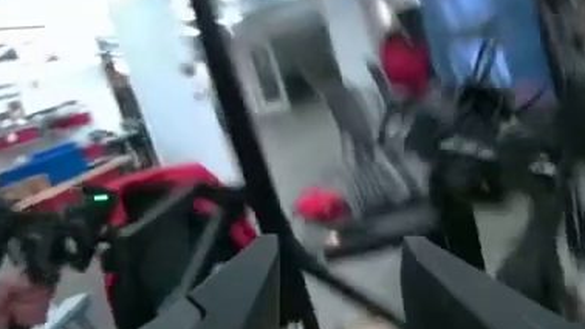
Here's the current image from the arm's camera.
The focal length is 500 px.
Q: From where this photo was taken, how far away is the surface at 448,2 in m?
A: That's 1.33 meters.
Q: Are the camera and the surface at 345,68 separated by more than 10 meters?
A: nope
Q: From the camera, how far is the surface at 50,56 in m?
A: Around 4.22 meters.
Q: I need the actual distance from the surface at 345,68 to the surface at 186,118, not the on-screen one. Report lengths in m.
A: My estimate is 1.76 meters.
